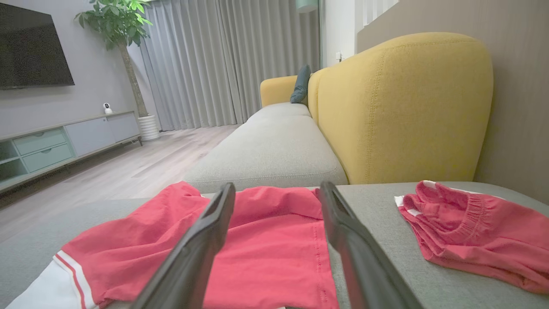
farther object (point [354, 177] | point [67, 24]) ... point [67, 24]
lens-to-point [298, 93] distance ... 2.34 metres
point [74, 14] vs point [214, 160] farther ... point [74, 14]
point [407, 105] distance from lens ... 0.49 metres
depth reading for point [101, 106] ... 2.74 metres
